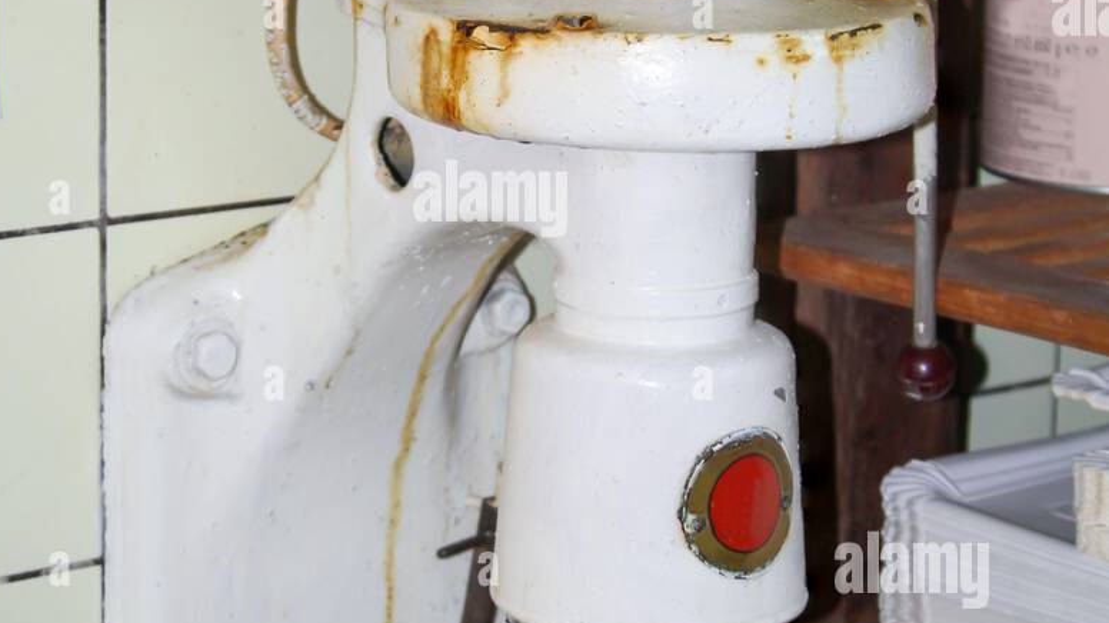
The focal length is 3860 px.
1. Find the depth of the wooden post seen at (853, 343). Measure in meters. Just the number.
1.763
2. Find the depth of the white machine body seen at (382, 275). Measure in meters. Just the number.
1.539
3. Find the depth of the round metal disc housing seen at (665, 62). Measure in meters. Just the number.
1.350
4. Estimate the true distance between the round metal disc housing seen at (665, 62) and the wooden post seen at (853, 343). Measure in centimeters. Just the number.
43.9
